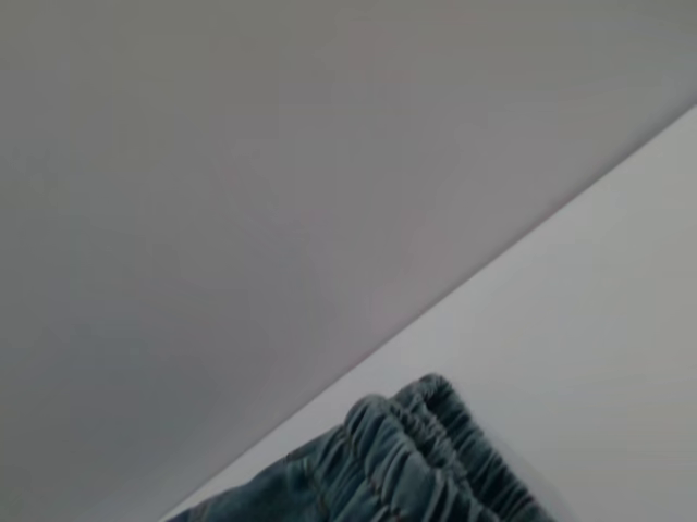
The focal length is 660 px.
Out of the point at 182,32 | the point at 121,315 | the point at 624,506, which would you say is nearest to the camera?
the point at 624,506

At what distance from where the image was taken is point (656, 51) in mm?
334

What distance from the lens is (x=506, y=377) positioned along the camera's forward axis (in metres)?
0.297

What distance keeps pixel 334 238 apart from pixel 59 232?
13.2 cm

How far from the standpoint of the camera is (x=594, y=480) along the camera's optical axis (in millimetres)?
233

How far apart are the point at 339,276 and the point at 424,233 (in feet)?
0.170

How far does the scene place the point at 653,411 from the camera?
0.236 metres

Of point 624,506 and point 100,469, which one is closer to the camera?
point 624,506

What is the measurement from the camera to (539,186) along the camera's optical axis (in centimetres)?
35.7

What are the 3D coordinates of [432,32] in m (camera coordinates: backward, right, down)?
(-0.301, 0.035, -0.105)

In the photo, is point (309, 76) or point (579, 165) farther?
point (579, 165)

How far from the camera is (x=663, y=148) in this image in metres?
0.338

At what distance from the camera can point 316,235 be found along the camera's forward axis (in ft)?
1.119

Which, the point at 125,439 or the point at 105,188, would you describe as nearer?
the point at 105,188

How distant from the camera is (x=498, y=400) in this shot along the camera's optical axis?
29.1 cm

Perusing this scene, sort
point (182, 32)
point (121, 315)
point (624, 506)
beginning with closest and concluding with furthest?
point (624, 506), point (182, 32), point (121, 315)

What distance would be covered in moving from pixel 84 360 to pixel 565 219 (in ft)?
0.869

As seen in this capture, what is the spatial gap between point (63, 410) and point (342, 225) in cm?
18.5

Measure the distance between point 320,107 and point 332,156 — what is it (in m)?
0.025

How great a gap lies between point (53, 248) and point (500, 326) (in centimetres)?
21.8

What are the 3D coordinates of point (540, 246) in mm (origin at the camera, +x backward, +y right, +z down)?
(-349, 98, -8)

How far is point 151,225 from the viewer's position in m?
0.319

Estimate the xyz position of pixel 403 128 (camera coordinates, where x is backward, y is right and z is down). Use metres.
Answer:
(-0.322, 0.023, -0.065)
